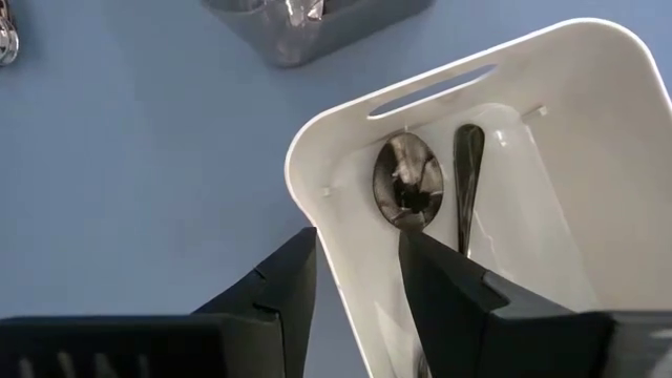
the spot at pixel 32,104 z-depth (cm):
22.5
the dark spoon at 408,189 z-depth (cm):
18.6
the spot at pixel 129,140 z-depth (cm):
21.9
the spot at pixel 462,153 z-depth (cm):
19.4
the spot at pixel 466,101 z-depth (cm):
17.8
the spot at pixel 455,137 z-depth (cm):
19.7
